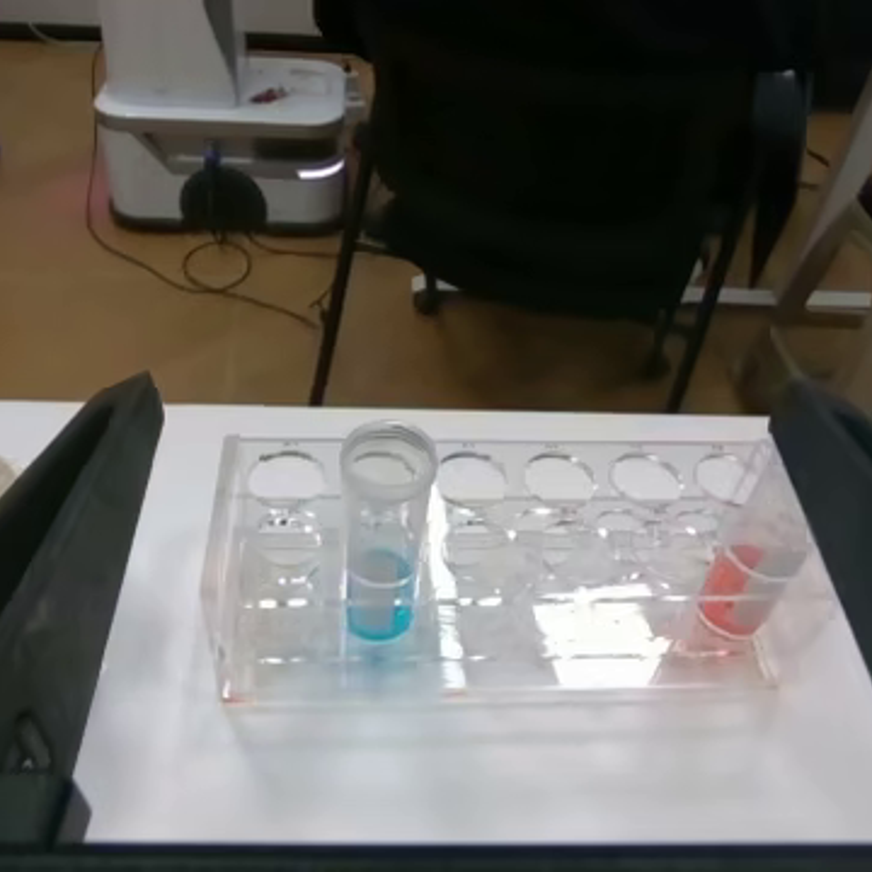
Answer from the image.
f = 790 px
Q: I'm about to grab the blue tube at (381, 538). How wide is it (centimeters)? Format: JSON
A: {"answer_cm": 2.7}
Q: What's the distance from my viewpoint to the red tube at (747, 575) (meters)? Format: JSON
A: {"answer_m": 0.292}
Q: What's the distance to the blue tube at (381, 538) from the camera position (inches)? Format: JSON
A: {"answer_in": 10.2}
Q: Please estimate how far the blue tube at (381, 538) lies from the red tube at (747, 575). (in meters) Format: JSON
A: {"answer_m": 0.141}
